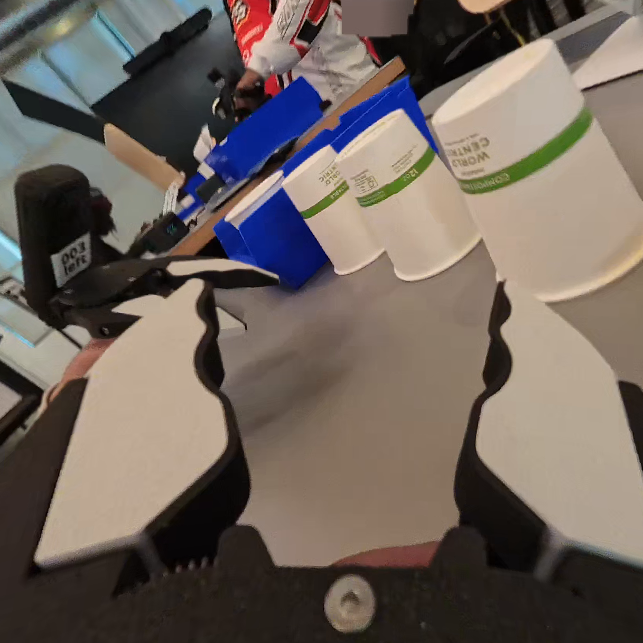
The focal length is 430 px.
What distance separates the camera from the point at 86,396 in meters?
0.086

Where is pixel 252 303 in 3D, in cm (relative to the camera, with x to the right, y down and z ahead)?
(-9.0, -2.8, 60.4)

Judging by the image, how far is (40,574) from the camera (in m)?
0.060

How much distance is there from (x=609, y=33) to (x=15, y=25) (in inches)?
191.03

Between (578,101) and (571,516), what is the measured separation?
190mm

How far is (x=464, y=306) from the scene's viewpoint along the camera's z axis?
0.888ft

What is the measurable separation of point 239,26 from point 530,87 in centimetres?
147.9

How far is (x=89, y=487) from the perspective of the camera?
0.229 ft

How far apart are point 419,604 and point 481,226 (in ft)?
0.699

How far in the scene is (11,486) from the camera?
0.071m

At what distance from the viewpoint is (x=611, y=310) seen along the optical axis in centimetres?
19.0

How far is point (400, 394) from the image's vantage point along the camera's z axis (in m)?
0.250

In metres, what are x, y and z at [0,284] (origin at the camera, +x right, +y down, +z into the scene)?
(-1.831, -0.226, 2.638)

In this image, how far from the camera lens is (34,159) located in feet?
14.494

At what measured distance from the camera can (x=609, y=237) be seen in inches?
7.80

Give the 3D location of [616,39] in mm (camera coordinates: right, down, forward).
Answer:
(320, -304, 421)
